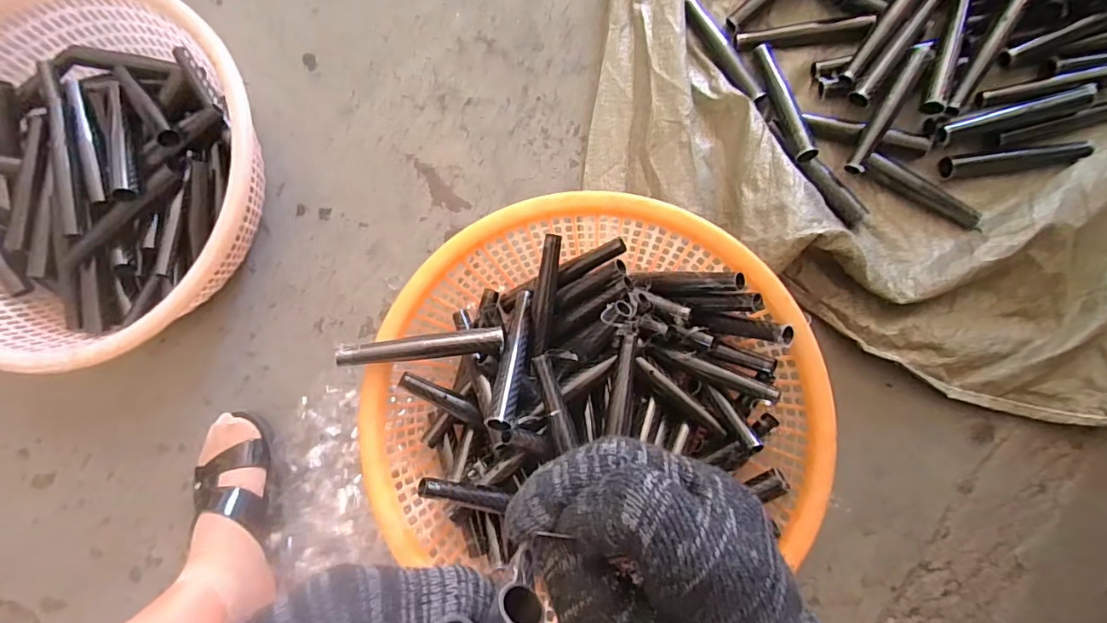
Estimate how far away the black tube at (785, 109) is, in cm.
56.8
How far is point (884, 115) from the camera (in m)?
0.539
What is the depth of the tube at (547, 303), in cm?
52.0
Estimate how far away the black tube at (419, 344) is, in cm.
46.8
